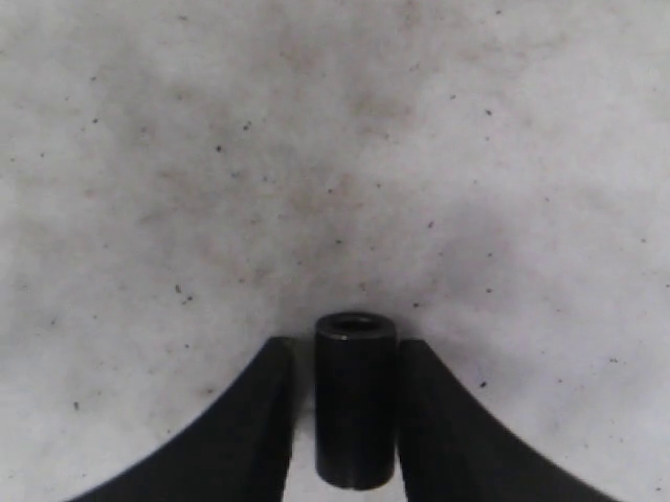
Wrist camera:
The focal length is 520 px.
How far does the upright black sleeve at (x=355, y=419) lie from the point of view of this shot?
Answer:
About 10.5 centimeters from the camera.
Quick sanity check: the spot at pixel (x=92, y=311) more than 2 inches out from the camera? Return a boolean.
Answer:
true
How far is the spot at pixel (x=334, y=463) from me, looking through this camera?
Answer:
10.7 centimeters, roughly.
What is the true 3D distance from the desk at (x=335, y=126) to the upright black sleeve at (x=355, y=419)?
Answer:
My estimate is 6.1 centimeters.
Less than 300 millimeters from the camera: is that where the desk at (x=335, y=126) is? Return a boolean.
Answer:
true
